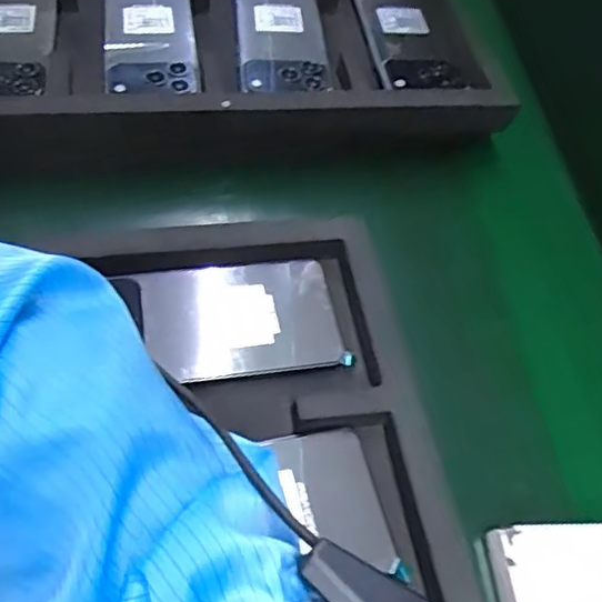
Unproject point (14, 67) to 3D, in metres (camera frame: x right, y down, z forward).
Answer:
(-0.223, -0.182, 0.463)

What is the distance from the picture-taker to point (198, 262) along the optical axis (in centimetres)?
39.1

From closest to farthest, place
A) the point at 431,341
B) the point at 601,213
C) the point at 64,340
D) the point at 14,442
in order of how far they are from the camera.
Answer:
the point at 14,442
the point at 64,340
the point at 431,341
the point at 601,213

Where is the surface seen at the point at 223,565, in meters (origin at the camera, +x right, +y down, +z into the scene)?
(-0.028, 0.094, 0.230)

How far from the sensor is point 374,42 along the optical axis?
22.33 inches

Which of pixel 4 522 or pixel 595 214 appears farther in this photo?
pixel 595 214

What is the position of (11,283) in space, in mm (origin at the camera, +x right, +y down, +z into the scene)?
(-114, -7, 240)

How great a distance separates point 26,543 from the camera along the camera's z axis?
23.2cm

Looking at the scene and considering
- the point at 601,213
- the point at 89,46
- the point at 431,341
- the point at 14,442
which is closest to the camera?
the point at 14,442

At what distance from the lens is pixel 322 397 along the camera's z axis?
1.125ft

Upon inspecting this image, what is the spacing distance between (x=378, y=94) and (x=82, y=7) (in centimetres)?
28.2

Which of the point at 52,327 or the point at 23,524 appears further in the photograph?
the point at 52,327

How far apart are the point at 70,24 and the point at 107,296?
36.2 centimetres

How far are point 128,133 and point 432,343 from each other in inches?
10.53

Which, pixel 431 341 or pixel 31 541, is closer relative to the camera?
pixel 31 541

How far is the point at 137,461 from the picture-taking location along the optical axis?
0.783ft

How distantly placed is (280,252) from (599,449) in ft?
0.781

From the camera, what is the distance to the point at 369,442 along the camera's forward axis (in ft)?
1.145

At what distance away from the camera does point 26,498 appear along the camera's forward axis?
225 millimetres

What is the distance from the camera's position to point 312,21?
58.3cm

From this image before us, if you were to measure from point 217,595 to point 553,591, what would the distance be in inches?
8.29

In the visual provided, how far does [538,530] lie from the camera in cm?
36.5
